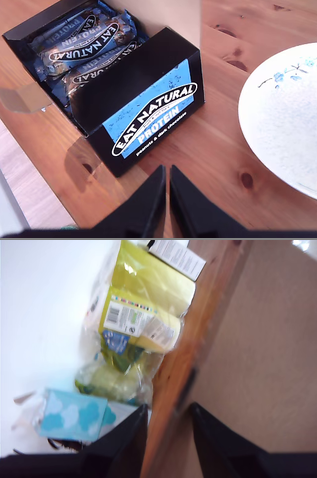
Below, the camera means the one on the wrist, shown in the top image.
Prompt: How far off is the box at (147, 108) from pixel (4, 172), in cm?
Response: roughly 21.1 cm

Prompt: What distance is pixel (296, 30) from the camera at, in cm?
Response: I'd say 38.7 cm.

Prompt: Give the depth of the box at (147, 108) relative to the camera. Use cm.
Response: Approximately 27.1 cm.

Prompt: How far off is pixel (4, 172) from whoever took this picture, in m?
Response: It's 0.349 m away.

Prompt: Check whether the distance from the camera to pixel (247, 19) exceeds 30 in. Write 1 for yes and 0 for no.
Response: 0

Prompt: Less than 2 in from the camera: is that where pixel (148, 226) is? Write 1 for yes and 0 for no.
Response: 0

